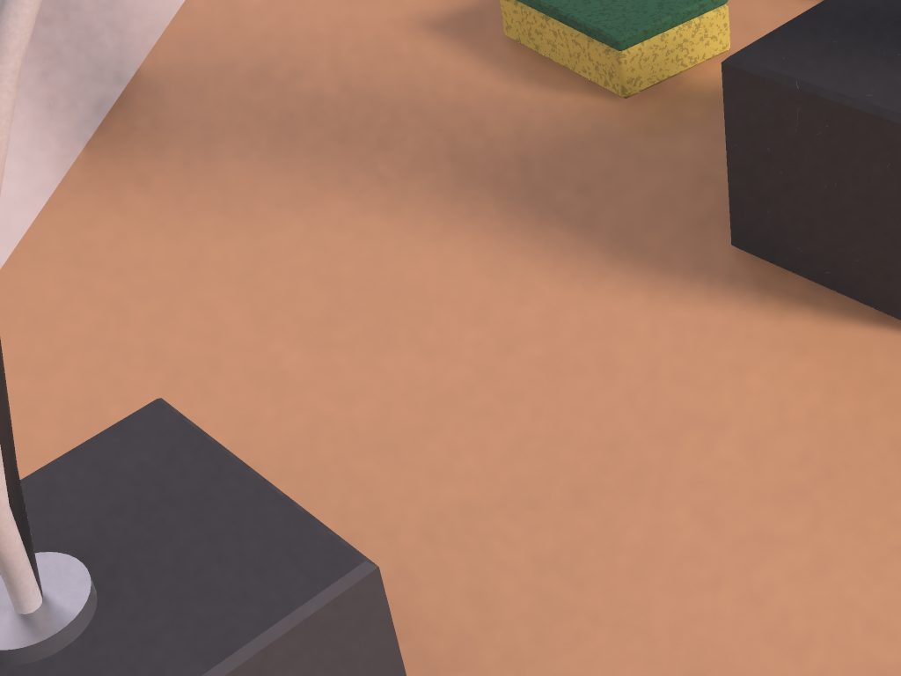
<question>Is the surface at [780, 70] more remote from the camera than the surface at [30, 33]? Yes or no?</question>
<answer>Yes.</answer>
<question>What depth would a depth sensor at the camera report for the surface at [677, 262]? Roughly is fine. Write numbers in words.</question>
<answer>Fifty-five centimetres.</answer>
<question>Checking: how far is the surface at [614, 29] from my camera right now? Roughly is fine. Write numbers in words.</question>
<answer>Sixty-four centimetres.</answer>
<question>The surface at [152, 262] and the surface at [677, 262]: distance? Roughly is fine. Write numbers in words.</question>
<answer>Twenty centimetres.</answer>
